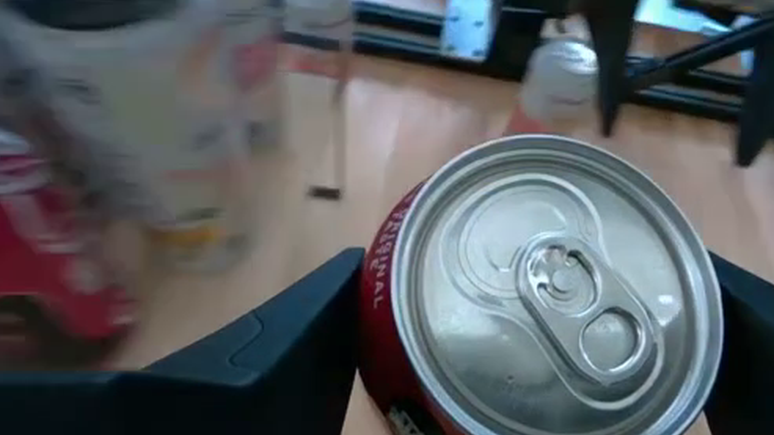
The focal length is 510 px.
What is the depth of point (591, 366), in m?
0.073
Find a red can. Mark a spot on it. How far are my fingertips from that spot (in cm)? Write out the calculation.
Where the fingertips would meet: at (503, 270), depth ≈ 11.0 cm
Red can: at (539, 311), depth ≈ 7.4 cm
Forward = object depth - fingertip depth = 7.4 - 11.0 = -3.6 cm
Right of the fingertips ≈ 0.2 cm
Down from the fingertips ≈ 0.0 cm
Distance = √(forward² + right² + down²) = √((-3.6)² + 0.2² + 0.0²) = 3.6 cm
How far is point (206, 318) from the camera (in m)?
0.384
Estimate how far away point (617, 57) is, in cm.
25.6
